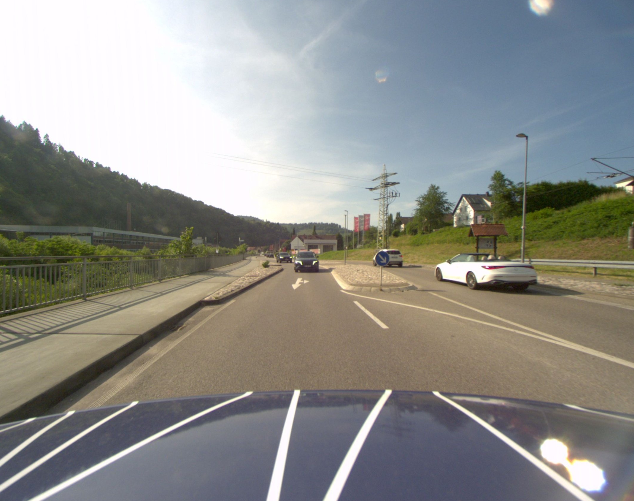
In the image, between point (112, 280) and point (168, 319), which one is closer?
point (168, 319)

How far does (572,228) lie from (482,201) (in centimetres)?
4494

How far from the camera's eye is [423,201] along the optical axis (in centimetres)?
8051

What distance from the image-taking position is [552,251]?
3073 centimetres

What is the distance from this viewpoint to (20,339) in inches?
166

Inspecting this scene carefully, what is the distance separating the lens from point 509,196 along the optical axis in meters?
54.4

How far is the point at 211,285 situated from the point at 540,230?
40.7 m

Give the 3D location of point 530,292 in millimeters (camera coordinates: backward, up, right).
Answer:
(-8682, -1279, 6405)

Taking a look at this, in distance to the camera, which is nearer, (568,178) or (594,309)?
(594,309)

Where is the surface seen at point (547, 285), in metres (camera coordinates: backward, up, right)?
(-8.51, -1.03, 6.75)

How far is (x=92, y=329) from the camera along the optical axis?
16.4ft

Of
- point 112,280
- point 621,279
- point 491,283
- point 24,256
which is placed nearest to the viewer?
point 112,280

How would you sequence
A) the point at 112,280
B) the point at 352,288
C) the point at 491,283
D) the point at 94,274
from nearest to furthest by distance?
the point at 94,274 → the point at 112,280 → the point at 491,283 → the point at 352,288

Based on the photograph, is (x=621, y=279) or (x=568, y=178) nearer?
(x=621, y=279)

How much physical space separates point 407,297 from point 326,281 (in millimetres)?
5626

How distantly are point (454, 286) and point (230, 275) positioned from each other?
12.6m

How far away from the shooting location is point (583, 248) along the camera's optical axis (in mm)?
28193

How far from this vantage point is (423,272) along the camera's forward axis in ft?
59.7

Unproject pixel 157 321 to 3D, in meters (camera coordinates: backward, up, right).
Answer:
(-5.78, -1.59, -3.62)

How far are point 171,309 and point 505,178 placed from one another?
62.5 meters

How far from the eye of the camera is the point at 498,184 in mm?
54073

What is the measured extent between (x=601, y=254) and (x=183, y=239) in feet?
114

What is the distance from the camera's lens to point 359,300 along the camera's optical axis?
351 inches
